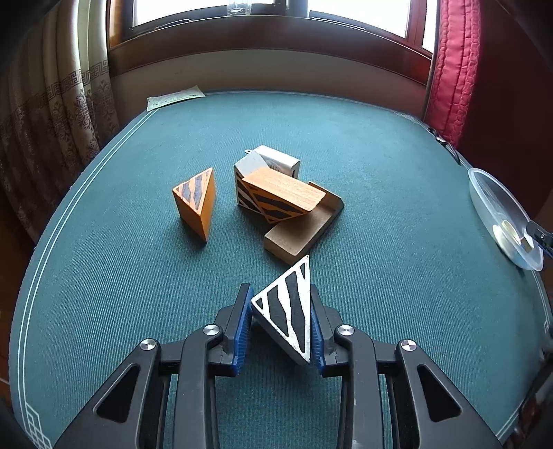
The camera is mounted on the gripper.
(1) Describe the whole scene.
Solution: A gripper with blue pads holds a black-and-white striped block over a blue-green table. Beyond it are an orange striped block and a small pile of grey, white, orange and brown blocks. A clear bowl sits at the right edge, and there are windows and a curtain in the background.
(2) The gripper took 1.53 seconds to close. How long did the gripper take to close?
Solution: It took 1.53 seconds to close.
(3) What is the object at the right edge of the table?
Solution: A clear, shallow bowl
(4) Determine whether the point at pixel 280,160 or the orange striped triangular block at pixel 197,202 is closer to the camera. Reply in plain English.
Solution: The orange striped triangular block, it seems.
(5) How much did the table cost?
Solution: Can't tell from the photo
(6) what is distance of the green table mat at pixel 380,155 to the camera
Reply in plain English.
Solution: Depth: 27.2 cm.
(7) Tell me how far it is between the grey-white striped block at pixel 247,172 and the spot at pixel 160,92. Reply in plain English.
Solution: 58.6 cm or so.
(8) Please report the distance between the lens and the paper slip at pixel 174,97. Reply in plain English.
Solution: It's roughly 40.2 cm from the lens.
